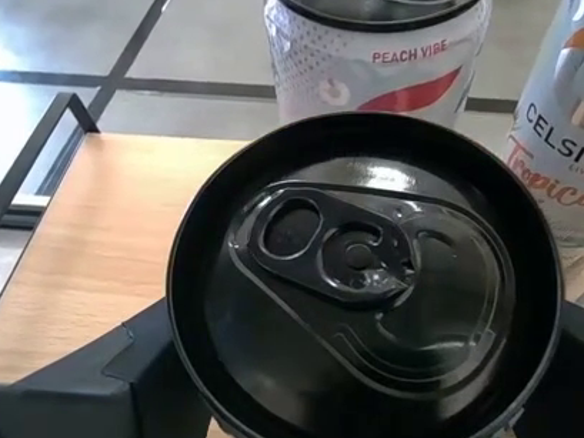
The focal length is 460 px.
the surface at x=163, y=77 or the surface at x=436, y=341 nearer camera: The surface at x=436, y=341
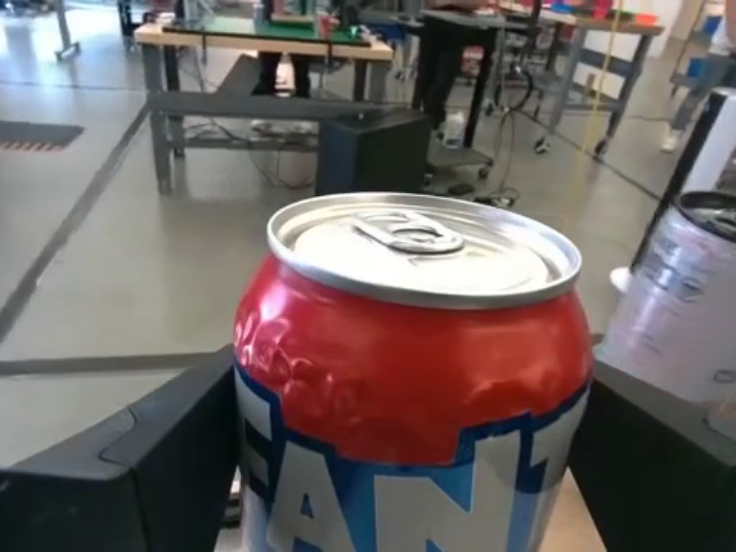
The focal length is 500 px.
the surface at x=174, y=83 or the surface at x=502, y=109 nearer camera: The surface at x=174, y=83
